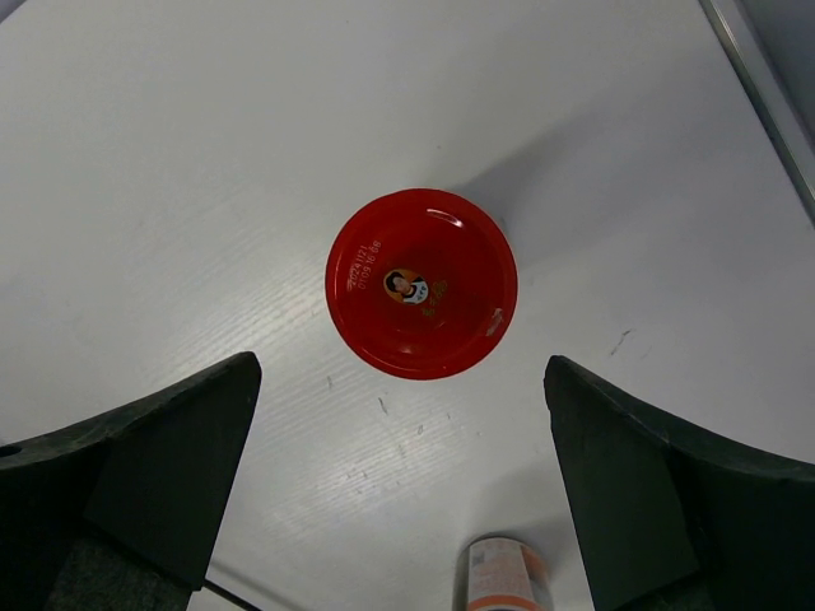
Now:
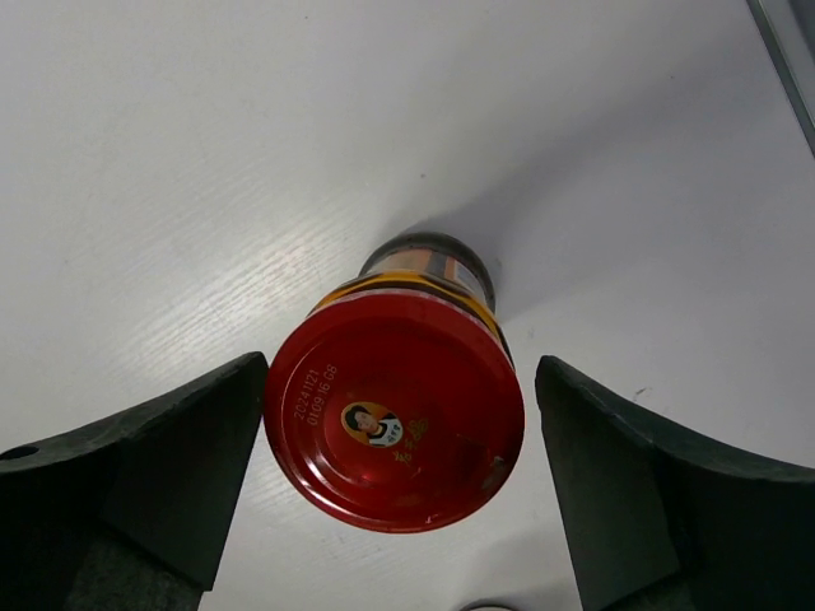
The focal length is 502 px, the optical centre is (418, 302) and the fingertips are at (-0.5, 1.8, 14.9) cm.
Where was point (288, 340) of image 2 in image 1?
[343, 225]
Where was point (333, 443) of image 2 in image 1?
[376, 304]
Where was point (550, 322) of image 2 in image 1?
[548, 274]
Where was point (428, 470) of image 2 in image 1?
[447, 323]
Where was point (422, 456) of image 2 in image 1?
[442, 311]
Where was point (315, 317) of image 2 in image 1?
[363, 208]
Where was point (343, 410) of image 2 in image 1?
[384, 276]
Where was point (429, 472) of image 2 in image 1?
[448, 325]
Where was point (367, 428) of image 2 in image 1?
[402, 289]
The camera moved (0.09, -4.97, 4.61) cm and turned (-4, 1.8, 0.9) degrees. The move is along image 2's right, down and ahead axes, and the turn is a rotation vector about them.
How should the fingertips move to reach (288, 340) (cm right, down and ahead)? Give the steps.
In image 1: (343, 225)
Lens distortion: small
Corrected for the turn = (343, 225) rotated by (4, -1.8, -0.9) degrees = (324, 190)
Shift in y = 190 − 340 = -150 px
Pixels from centre = 190 − 302 = -112 px
Depth = (focal length × move down − pixels from centre × move ahead) / shift = (502 × (-4.97) − (-112) × 4.61) / (-150) = (-2494.94 − (-516.32)) / (-150) = -1978.62 / (-150) = 13.2 cm
Right of the camera = (x − centre x) × depth / focal length = (288 − 418) × 13.2 / 502 = -3.4 cm
Down from the camera = (y − centre y) × depth / focal length = (340 − 302) × 13.2 / 502 = 1.0 cm
From the fingertips = (right, down, depth) − fingertips = (-3.4, 1.0, 13.2) − (-0.5, 1.8, 14.9) = (-2.9, -0.8, -1.7) cm
Between the fingers? no
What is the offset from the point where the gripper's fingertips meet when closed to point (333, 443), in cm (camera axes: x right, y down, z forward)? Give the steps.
In image 1: (376, 304)
Lens distortion: small
Corrected for the turn = (376, 304) rotated by (4, -1.8, -0.9) degrees = (360, 270)
Shift in y = 270 − 443 = -173 px
Pixels from centre = 270 − 302 = -32 px
Depth = (focal length × move down − pixels from centre × move ahead) / shift = (502 × (-4.97) − (-32) × 4.61) / (-173) = (-2494.94 − (-147.52)) / (-173) = -2347.42 / (-173) = 13.6 cm
Right of the camera = (x − centre x) × depth / focal length = (333 − 418) × 13.6 / 502 = -2.3 cm
Down from the camera = (y − centre y) × depth / focal length = (443 − 302) × 13.6 / 502 = 3.8 cm
From the fingertips = (right, down, depth) − fingertips = (-2.3, 3.8, 13.6) − (-0.5, 1.8, 14.9) = (-1.8, 2.0, -1.3) cm
Between the fingers? yes
